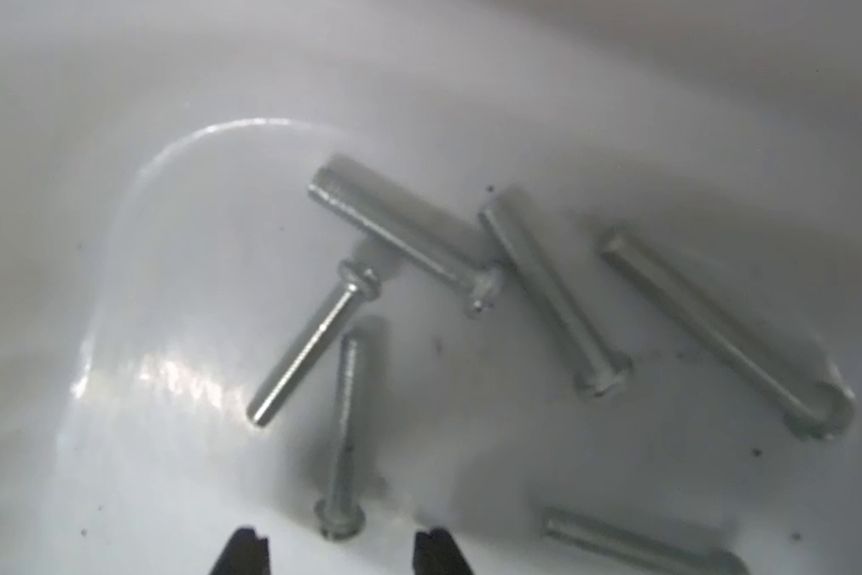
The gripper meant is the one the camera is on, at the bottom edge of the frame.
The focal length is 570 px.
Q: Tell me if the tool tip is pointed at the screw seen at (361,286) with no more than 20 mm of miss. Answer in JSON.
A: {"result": false}
